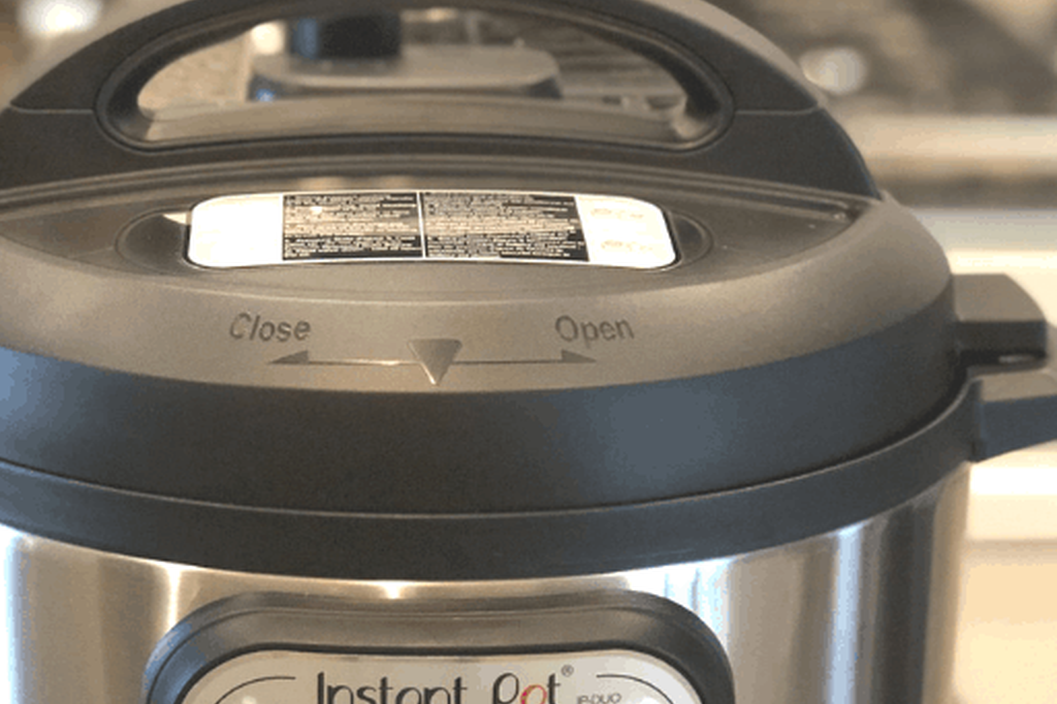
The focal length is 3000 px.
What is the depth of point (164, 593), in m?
0.684
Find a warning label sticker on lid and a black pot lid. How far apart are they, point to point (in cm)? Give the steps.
Warning label sticker on lid: at (428, 228), depth ~ 72.4 cm
Black pot lid: at (413, 257), depth ~ 70.2 cm
Offset across the image ~ 1.0 cm
Depth offset = 72.4 - 70.2 = 2.2 cm
Total distance = sqrt(offset across the image**2 + depth offset**2) = sqrt(1.0**2 + 2.2**2) = 2.4 cm
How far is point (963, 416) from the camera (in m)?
0.737
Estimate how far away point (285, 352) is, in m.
0.670
